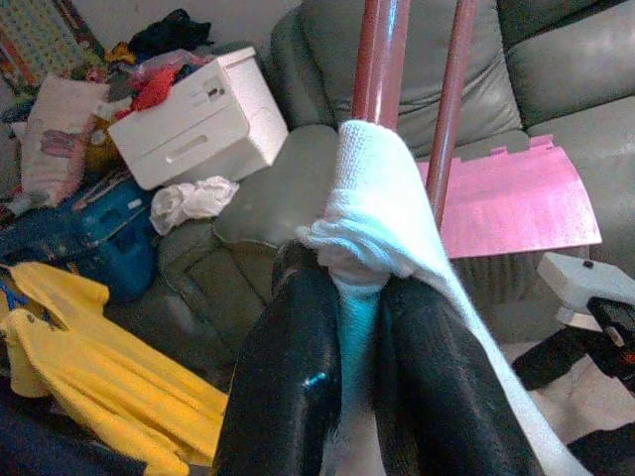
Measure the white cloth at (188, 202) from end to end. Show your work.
True size ≈ 24.5 cm
Edge pixels: (151, 216), (237, 184)
Apparent size = √((237 − 151)² + (216 − 184)²) = 92 px
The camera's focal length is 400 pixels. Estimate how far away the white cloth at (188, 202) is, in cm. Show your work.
Depth = focal length × true size ÷ apparent size = 400 × 24.5 ÷ 92 = 106.5 cm
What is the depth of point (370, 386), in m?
0.076
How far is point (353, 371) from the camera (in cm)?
7.5
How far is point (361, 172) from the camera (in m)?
0.075
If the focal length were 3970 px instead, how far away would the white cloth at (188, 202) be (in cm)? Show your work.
Depth = focal length × true size ÷ apparent size = 3970 × 24.5 ÷ 92 = 1057.2 cm
